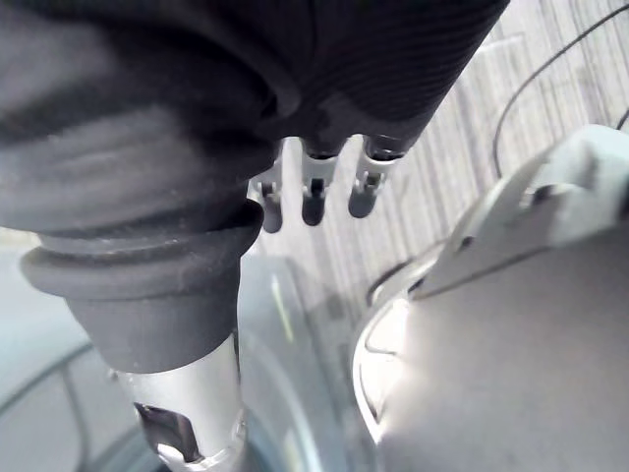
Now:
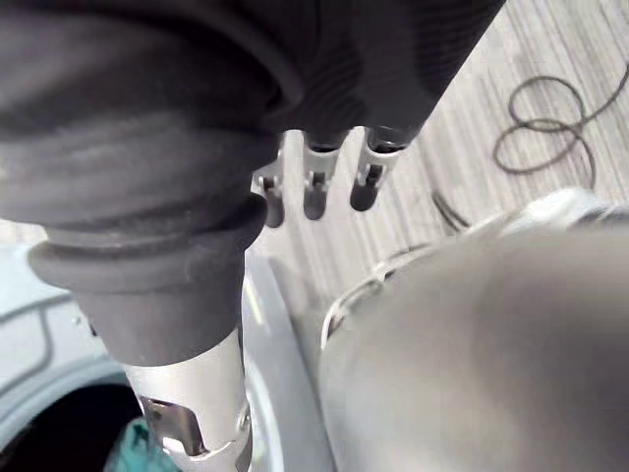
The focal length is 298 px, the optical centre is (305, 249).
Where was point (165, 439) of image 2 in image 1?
on the gripper
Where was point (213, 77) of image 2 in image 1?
on the gripper
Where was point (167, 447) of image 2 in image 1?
on the gripper
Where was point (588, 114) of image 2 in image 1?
out of view
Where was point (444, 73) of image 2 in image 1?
on the gripper
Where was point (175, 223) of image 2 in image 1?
on the gripper
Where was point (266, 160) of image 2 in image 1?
on the gripper
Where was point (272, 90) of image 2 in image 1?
on the gripper
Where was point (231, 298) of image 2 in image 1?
on the gripper
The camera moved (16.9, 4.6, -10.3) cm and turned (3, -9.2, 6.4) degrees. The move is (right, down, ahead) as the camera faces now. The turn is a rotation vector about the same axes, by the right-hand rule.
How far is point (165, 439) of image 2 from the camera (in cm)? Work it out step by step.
Same point in image 1: it moves with the camera, so can't triangulate
Depth ~ 7.9 cm
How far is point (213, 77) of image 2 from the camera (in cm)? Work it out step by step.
Same point in image 1: it moves with the camera, so can't triangulate
Depth ~ 4.5 cm
